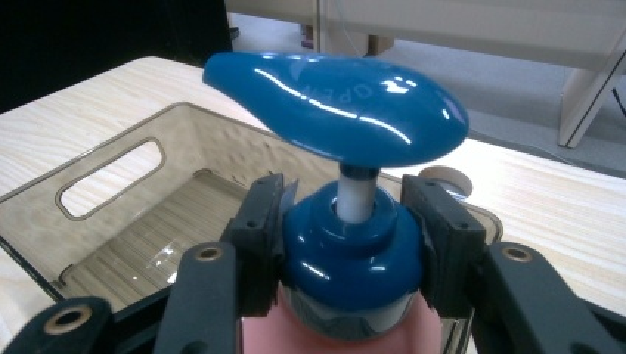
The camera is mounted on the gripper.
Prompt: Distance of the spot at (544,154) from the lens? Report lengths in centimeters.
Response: 130.6cm

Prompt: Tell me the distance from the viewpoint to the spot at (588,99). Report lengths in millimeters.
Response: 1199mm

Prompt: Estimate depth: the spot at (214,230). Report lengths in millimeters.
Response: 267mm

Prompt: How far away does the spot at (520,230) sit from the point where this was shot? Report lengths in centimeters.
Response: 25.5cm

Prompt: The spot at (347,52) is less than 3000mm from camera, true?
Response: yes

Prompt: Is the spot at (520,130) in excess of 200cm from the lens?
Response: no

